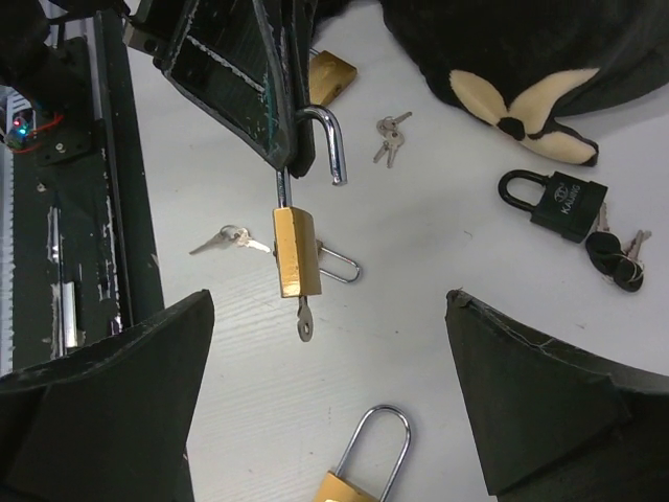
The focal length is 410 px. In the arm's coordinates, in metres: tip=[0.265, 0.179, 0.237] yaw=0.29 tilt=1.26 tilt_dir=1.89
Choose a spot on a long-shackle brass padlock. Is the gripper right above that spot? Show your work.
Long-shackle brass padlock: pixel (296, 248)
Where the gripper would land: (358, 365)
Offset right in the picture ≈ -0.017 m
Offset up in the picture ≈ 0.027 m
Picture right, in the arm's axes = (cos(yaw), sin(yaw)) = (cos(0.29), sin(0.29)) = (0.958, 0.286)
Picture up, in the arm's axes = (-sin(yaw), cos(yaw)) = (-0.286, 0.958)
Move = offset right * picture right + offset up * picture up = -0.017 * (0.958, 0.286) + 0.027 * (-0.286, 0.958) = (-0.024, 0.021) m
Target = tip + move = (0.265, 0.179) + (-0.024, 0.021) = (0.241, 0.200) m
Length of the move = sqrt((-0.024)^2 + 0.021^2) = 0.032 m
Lined up (within 0.02 m)? 0.032 >= 0.02, so no
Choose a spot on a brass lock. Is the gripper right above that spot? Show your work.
Brass lock: pixel (330, 73)
Where the gripper would land: (358, 365)
Offset right in the picture ≈ -0.022 m
Offset up in the picture ≈ 0.318 m
Picture right, in the arm's axes = (cos(yaw), sin(yaw)) = (cos(0.29), sin(0.29)) = (0.958, 0.286)
Picture up, in the arm's axes = (-sin(yaw), cos(yaw)) = (-0.286, 0.958)
Move = offset right * picture right + offset up * picture up = -0.022 * (0.958, 0.286) + 0.318 * (-0.286, 0.958) = (-0.112, 0.298) m
Target = tip + move = (0.265, 0.179) + (-0.112, 0.298) = (0.153, 0.477) m
Length of the move = sqrt((-0.112)^2 + 0.298^2) = 0.318 m
Lined up (within 0.02 m)? 0.318 >= 0.02, so no
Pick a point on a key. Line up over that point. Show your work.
Key: pixel (628, 276)
Where the gripper would land: (358, 365)
Offset right in the picture ≈ 0.235 m
Offset up in the picture ≈ 0.068 m
Picture right, in the arm's axes = (cos(yaw), sin(yaw)) = (cos(0.29), sin(0.29)) = (0.958, 0.286)
Picture up, in the arm's axes = (-sin(yaw), cos(yaw)) = (-0.286, 0.958)
Move = offset right * picture right + offset up * picture up = 0.235 * (0.958, 0.286) + 0.068 * (-0.286, 0.958) = (0.206, 0.132) m
Target = tip + move = (0.265, 0.179) + (0.206, 0.132) = (0.471, 0.311) m
Length of the move = sqrt(0.206^2 + 0.132^2) = 0.245 m
Lined up to begin with (within 0.02 m)? 0.245 >= 0.02, so no
